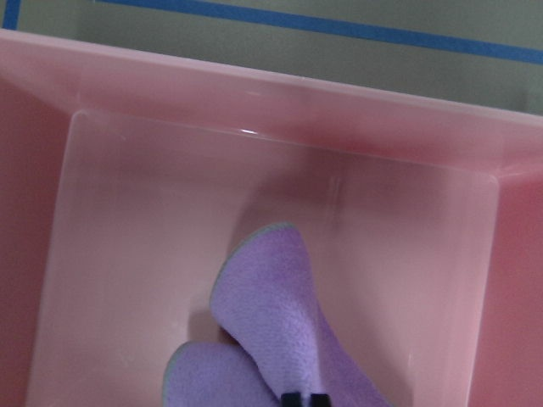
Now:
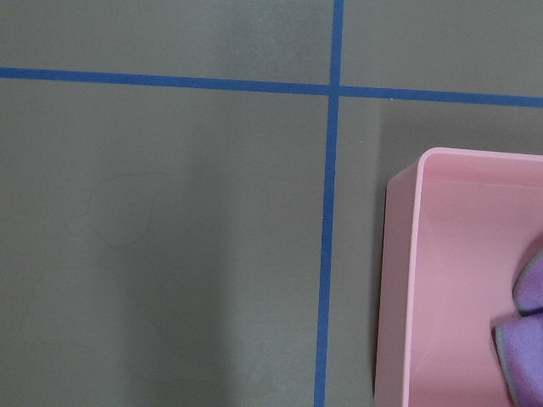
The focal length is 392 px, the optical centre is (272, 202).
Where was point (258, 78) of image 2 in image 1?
out of view
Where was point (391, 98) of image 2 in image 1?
[95, 0]
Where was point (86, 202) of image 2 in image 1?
out of view
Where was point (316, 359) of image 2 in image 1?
out of view
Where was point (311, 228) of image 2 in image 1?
out of view
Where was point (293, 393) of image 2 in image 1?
out of view
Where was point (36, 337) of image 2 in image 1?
out of view
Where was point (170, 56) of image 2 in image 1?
out of view
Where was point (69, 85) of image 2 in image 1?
out of view
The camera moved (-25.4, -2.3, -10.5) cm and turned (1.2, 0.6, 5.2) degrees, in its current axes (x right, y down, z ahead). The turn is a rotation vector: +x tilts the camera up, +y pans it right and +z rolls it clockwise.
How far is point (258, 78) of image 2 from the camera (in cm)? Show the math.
In image 1: out of view, so can't triangulate
Estimated depth ≈ 37.9 cm
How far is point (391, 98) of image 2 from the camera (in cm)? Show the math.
In image 1: (95, 0)
Lens distortion: small
Without the rotation = (95, 0) rotated by (-1.2, -0.6, -5.2) degrees = (75, 26)
Shift in x = 75 - 391 = -316 px
Pixels from centre = 75 - 272 = -197 px
Depth = (focal length · move right - pixels from centre · move ahead) / shift = (392 · (-25.4) - (-197) · (-10.5)) / (-316) = (-9956.8 - 2068.5) / (-316) = -12025.3 / (-316) = 38.1 cm
